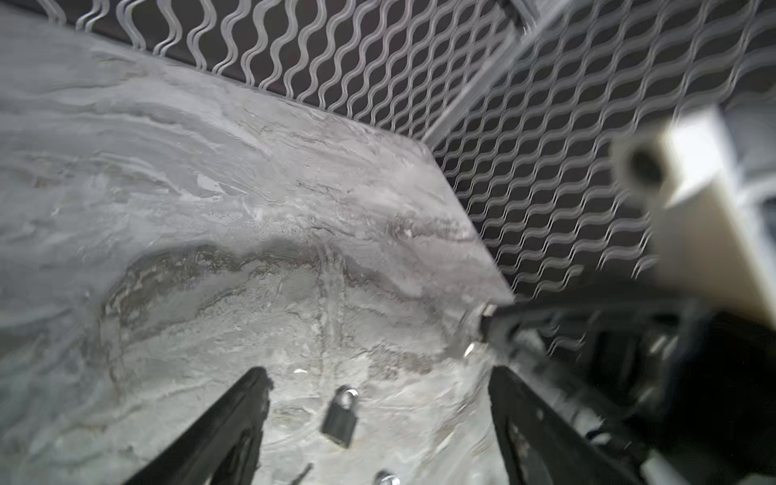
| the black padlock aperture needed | 1.4 inches |
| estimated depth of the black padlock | 11.3 inches |
